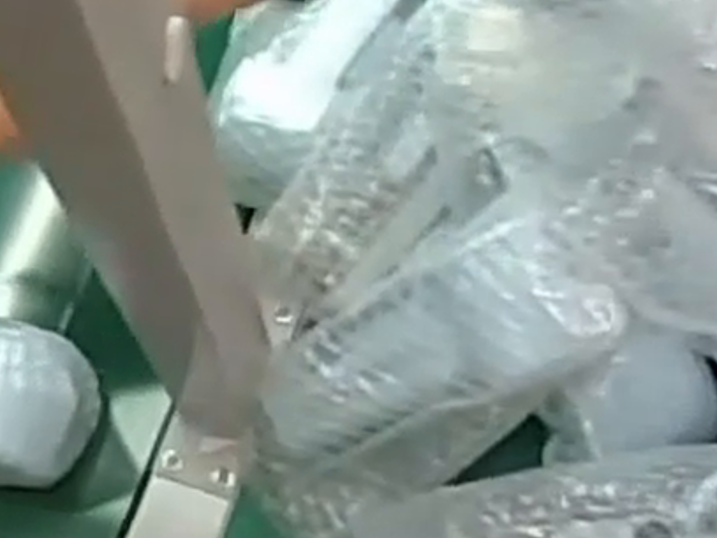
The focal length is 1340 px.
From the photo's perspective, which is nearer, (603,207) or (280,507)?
(603,207)

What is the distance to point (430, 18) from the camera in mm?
631

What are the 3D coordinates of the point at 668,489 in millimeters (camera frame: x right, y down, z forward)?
(126, 89, 556)

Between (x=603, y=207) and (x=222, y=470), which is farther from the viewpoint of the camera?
(x=222, y=470)

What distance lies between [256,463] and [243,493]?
2.2cm

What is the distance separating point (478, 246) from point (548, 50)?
0.113 meters

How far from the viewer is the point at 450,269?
1.765ft

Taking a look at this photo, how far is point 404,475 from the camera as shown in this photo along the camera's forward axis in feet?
1.980

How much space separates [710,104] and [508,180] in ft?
0.301

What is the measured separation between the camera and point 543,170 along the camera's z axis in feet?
1.919

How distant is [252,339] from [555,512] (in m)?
0.154

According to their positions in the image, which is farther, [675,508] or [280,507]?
[280,507]

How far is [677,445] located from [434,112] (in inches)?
7.26

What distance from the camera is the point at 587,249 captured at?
0.535 meters

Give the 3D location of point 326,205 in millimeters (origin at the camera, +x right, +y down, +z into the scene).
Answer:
(-14, -28, 589)

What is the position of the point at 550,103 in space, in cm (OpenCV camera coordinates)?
(8.3, -7.2, 58.1)

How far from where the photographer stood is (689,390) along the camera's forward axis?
22.89 inches

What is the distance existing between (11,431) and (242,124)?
6.82 inches

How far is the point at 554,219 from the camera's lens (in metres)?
0.534

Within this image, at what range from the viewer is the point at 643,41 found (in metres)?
0.578

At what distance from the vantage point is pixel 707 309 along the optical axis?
55.3 cm
